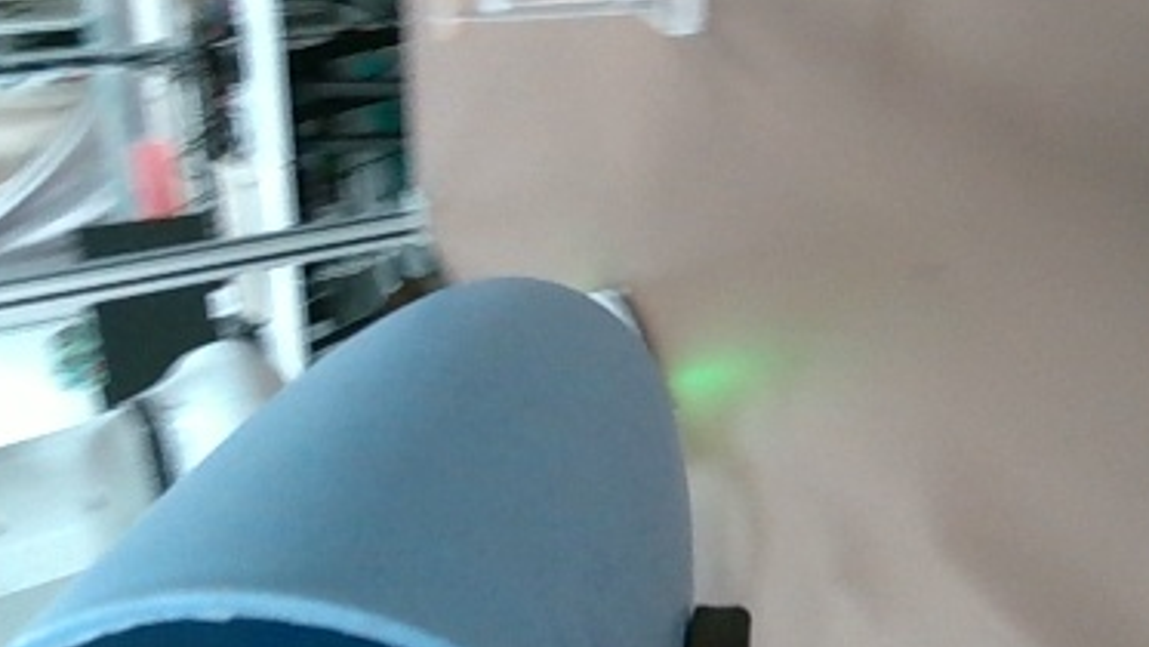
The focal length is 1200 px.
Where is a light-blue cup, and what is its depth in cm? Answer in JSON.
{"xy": [420, 577], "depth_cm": 11.3}
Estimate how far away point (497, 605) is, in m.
0.115
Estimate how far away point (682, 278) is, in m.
1.005
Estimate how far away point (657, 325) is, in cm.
106.4
